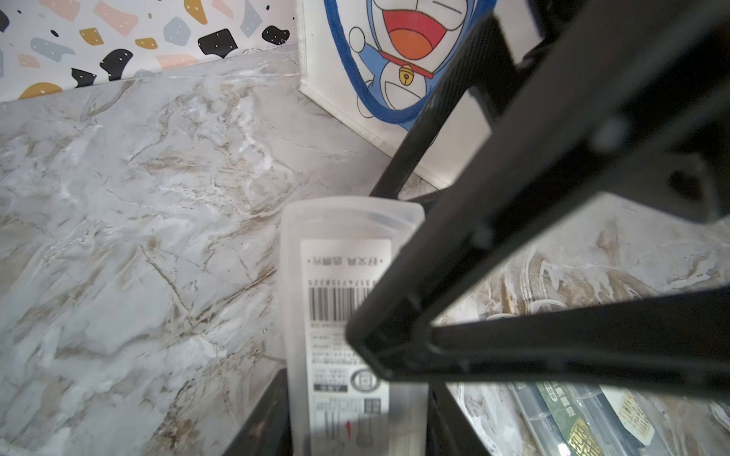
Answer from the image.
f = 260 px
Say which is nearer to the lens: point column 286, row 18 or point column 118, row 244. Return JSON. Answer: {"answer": "point column 118, row 244"}
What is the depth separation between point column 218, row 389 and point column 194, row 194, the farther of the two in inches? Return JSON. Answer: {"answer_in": 3.3}
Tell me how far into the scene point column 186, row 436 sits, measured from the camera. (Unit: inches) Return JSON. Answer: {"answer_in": 7.4}
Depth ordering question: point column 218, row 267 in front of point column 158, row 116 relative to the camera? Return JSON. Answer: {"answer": true}
